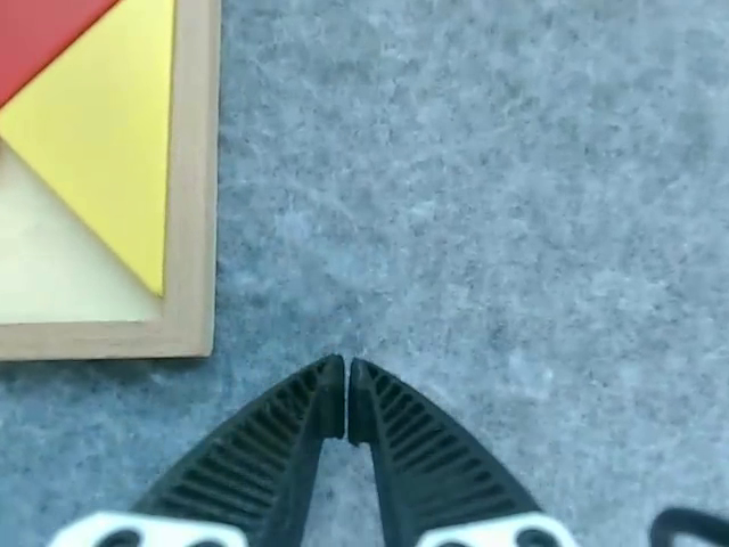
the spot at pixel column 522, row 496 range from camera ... 0.08 m
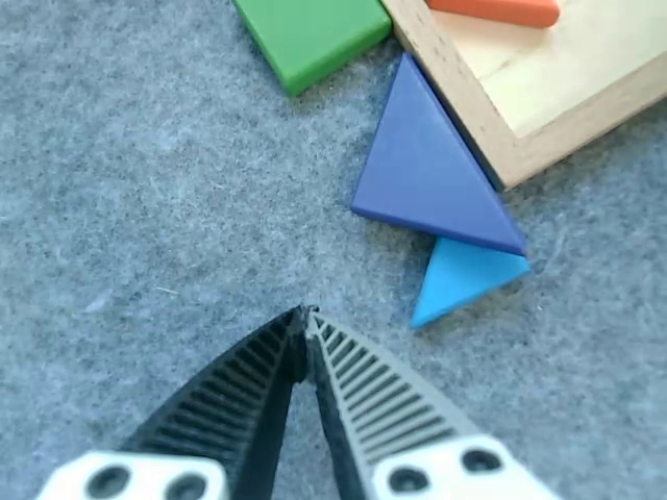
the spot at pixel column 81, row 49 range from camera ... 0.16 m
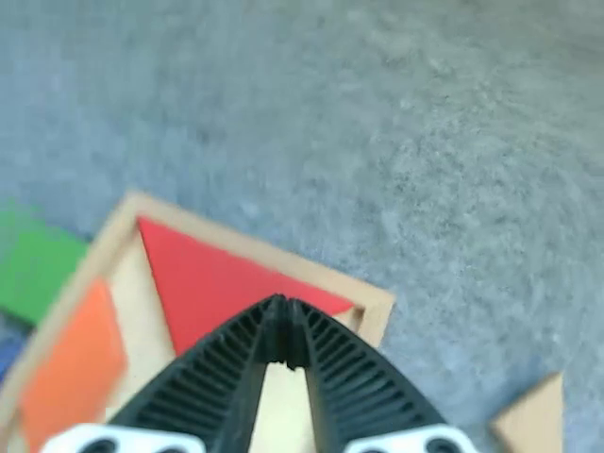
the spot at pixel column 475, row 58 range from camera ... 0.24 m
